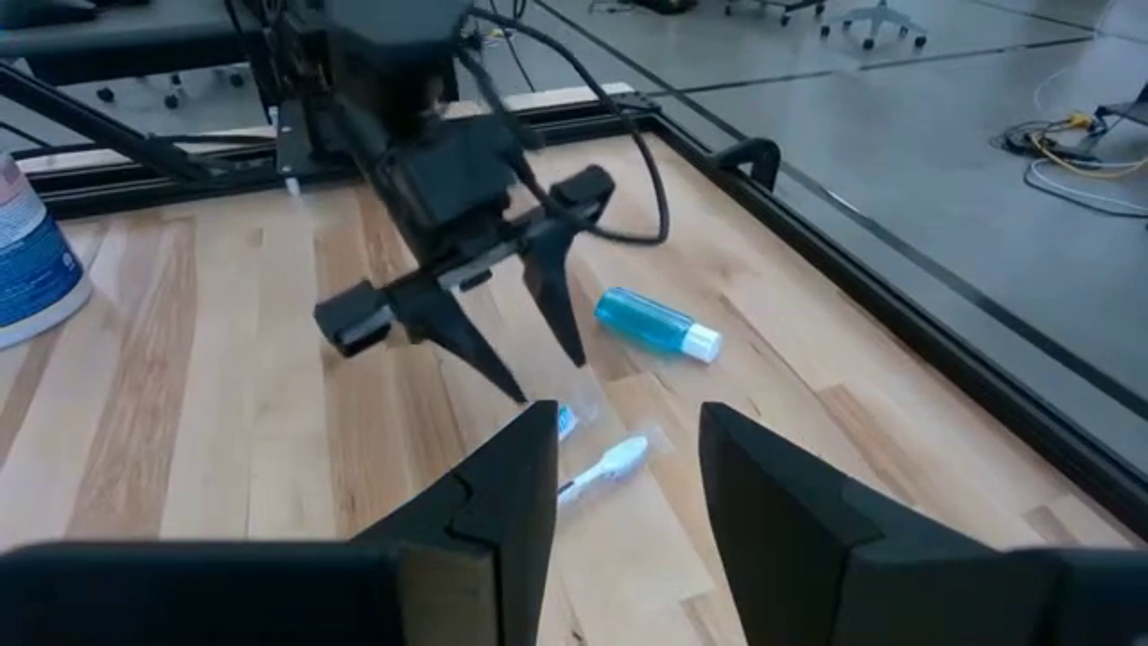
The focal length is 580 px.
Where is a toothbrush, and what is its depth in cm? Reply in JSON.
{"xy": [619, 463], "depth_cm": 32.7}
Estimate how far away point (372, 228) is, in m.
0.545
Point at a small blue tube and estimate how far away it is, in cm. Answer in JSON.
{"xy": [628, 313], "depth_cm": 42.5}
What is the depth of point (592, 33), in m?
4.361
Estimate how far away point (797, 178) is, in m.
2.600
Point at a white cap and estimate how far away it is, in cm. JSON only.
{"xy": [704, 340], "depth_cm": 40.1}
